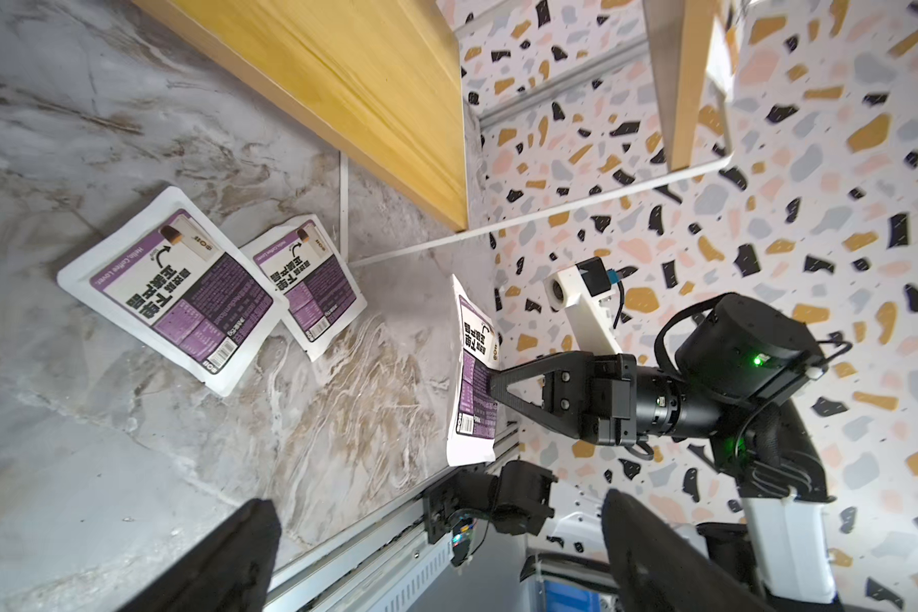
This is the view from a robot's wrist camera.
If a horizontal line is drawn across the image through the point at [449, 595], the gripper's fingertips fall above it.
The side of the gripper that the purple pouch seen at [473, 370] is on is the right.
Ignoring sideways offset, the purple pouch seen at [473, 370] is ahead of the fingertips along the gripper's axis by 141 mm.
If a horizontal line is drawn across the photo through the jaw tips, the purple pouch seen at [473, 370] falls above it.
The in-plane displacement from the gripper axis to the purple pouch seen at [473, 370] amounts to 23 mm to the right and 54 mm down.
